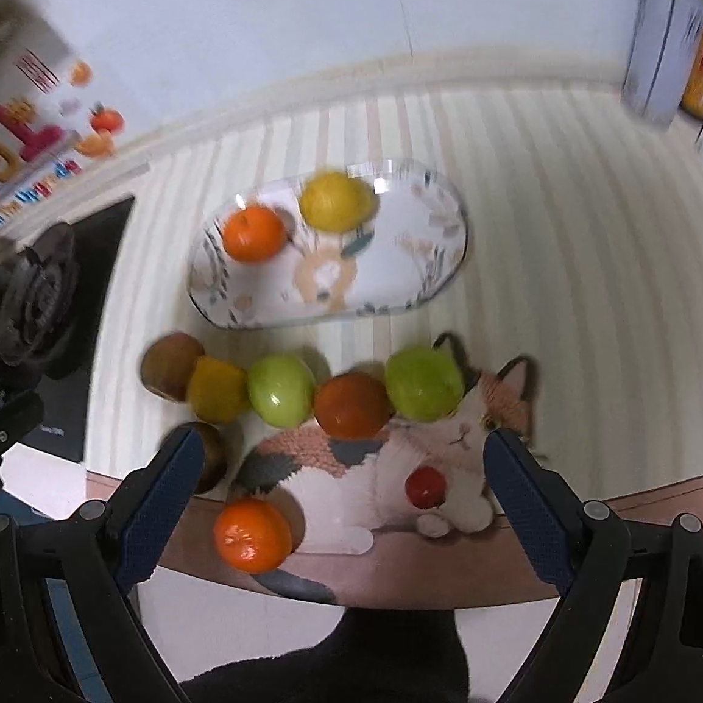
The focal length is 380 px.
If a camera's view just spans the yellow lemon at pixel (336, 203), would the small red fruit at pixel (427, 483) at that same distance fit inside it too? Yes.
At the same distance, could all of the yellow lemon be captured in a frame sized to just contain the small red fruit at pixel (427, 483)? No.
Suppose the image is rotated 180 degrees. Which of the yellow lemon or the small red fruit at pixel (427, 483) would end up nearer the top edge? The small red fruit.
